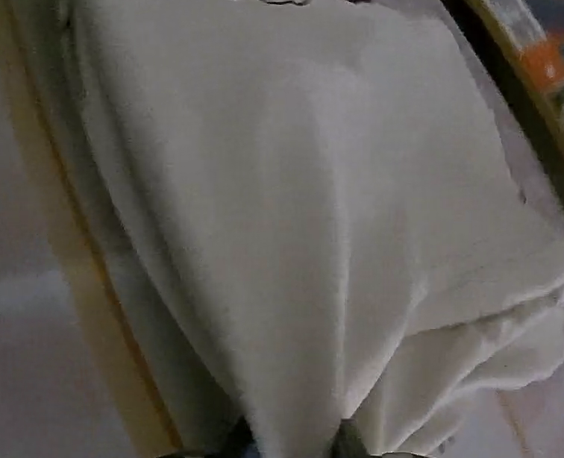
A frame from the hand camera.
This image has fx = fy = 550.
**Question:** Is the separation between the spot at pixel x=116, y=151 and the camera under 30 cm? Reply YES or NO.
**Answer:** YES

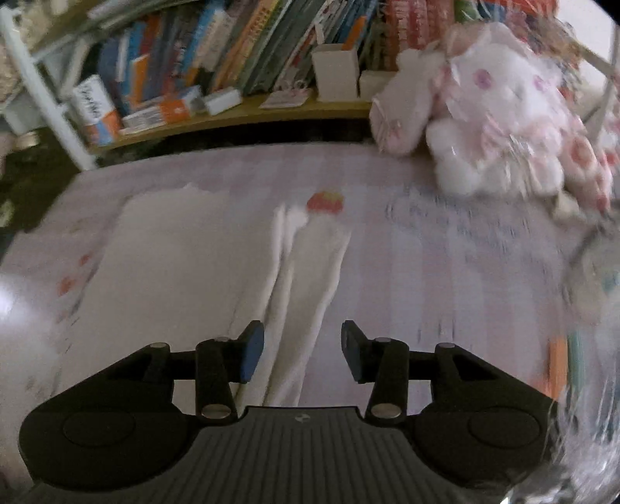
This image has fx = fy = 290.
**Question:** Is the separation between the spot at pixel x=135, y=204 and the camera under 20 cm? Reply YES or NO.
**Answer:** NO

